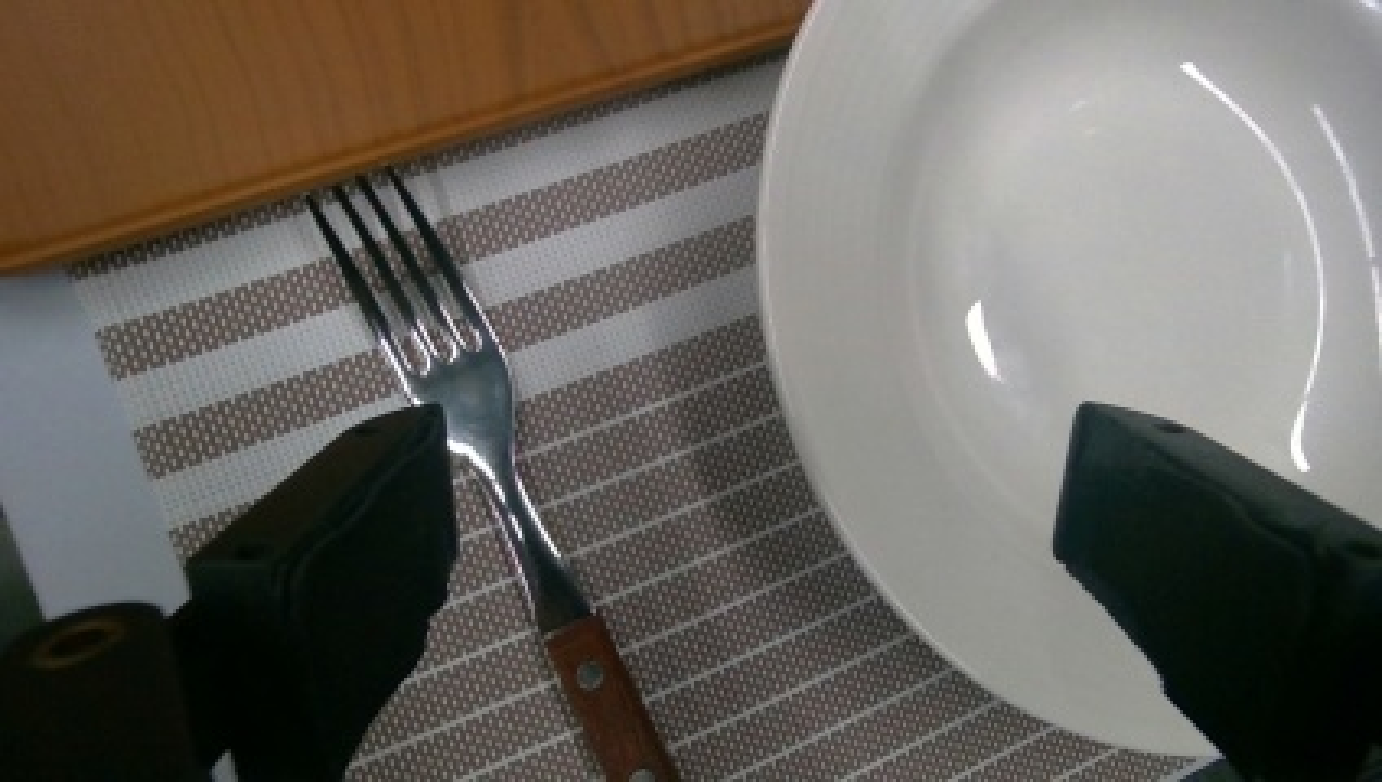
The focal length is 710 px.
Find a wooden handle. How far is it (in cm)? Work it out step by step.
Pixel: (601, 692)
Opposite edges: (580, 723), (636, 695)
Span in pixels = sqrt((636 - 580)^2 + (723 - 695)^2) = 63 px
Real span ≈ 1.4 cm
Distance = focal length * real span / span in pixels = 710 * 1.4 / 63 = 15.8 cm
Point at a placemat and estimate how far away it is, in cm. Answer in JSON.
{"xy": [591, 206], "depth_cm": 16.8}
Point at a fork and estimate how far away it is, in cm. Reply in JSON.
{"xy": [438, 343], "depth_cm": 16.1}
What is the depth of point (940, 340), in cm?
17.2
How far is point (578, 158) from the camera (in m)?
0.168
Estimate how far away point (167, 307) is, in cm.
15.3
